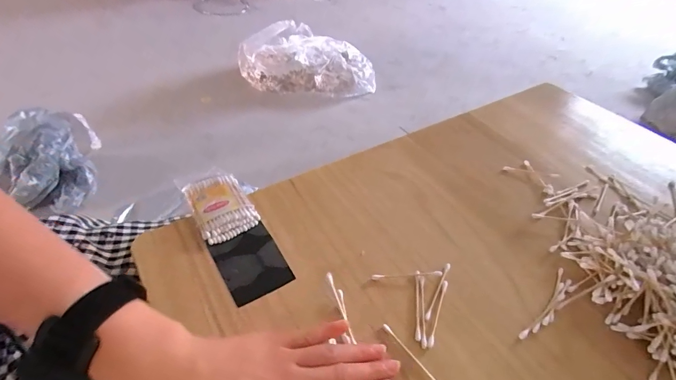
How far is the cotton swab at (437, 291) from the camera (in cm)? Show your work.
Opposite edges: (450, 263), (427, 320)
Real size ≈ 6.0 cm
Size in pixels = √((450 - 427)² + (320 - 263)²) = 61 px
Focal length ≈ 350 px
Distance from the camera = focal length × real size / size in pixels = 350 × 6.0 / 61 = 34.4 cm
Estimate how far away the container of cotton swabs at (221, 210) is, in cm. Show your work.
Opposite edges: (209, 178), (235, 236)
Real size ≈ 7.3 cm
Size in pixels = √((235 - 209)² + (236 - 178)²) = 64 px
Distance from the camera = focal length × real size / size in pixels = 350 × 7.3 / 64 = 39.9 cm
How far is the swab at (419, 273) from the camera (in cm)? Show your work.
Opposite edges: (370, 277), (442, 273)
Real size ≈ 7.3 cm
Size in pixels = √((442 - 370)² + (277 - 273)²) = 72 px
Distance from the camera = focal length × real size / size in pixels = 350 × 7.3 / 72 = 35.5 cm
